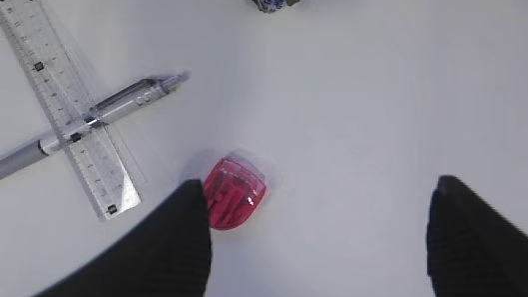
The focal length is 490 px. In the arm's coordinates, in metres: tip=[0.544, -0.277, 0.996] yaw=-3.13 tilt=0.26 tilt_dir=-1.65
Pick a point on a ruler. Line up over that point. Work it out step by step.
Ruler: pixel (63, 95)
Spot straight below the gripper: (302, 76)
Gap right in the image ≈ -0.151 m
Gap up in the image ≈ -0.011 m
Image right, in the arm's axes = (cos(yaw), sin(yaw)) = (cos(-3.13), sin(-3.13)) = (-1.000, -0.012)
Image up, in the arm's axes = (-sin(yaw), cos(yaw)) = (0.012, -1.000)
Move = gap right × image right + gap up × image up = -0.151 × (-1.000, -0.012) + (-0.011) × (0.012, -1.000) = (0.151, 0.013) m
New position = tip + move = (0.544, -0.277) + (0.151, 0.013) = (0.695, -0.264) m
Length of the move = √(0.151² + 0.013²) = 0.152 m
Lined up to begin with (within 0.02 m)? 0.152 ≥ 0.02, so no
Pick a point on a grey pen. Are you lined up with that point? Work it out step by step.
Grey pen: pixel (152, 88)
Spot straight below the gripper: (302, 76)
Gap right in the image ≈ -0.095 m
Gap up in the image ≈ -0.007 m
Image right, in the arm's axes = (cos(yaw), sin(yaw)) = (cos(-3.13), sin(-3.13)) = (-1.000, -0.012)
Image up, in the arm's axes = (-sin(yaw), cos(yaw)) = (0.012, -1.000)
Move = gap right × image right + gap up × image up = -0.095 × (-1.000, -0.012) + (-0.007) × (0.012, -1.000) = (0.095, 0.008) m
New position = tip + move = (0.544, -0.277) + (0.095, 0.008) = (0.639, -0.269) m
Length of the move = √(0.095² + 0.008²) = 0.095 m
Lined up (within 0.02 m)? 0.095 ≥ 0.02, so no
